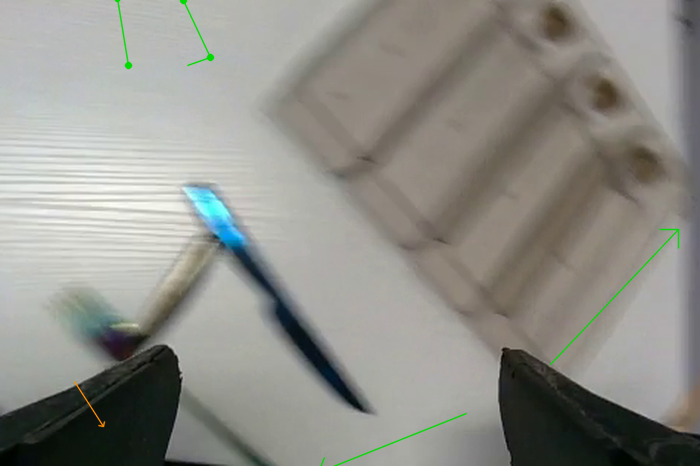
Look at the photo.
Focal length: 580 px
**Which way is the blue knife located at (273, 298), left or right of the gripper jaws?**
left

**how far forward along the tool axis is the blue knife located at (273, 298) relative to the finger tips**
around 18.6 centimeters

